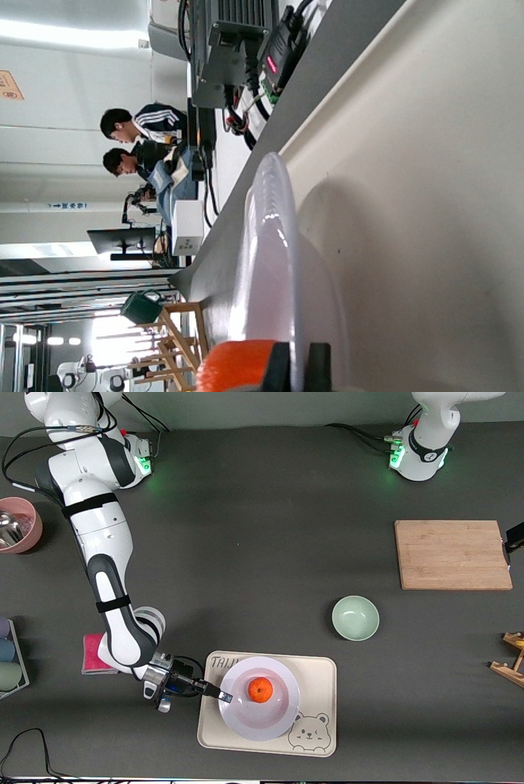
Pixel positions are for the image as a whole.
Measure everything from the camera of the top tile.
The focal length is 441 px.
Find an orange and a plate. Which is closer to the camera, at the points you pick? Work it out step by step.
Orange: pixel (228, 370), depth ≈ 19.3 cm
Plate: pixel (275, 241), depth ≈ 25.4 cm
Depths: 19.3 < 25.4
Closer: orange
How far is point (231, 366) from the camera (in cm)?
19.4
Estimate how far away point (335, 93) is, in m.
0.236
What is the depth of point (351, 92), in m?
0.228
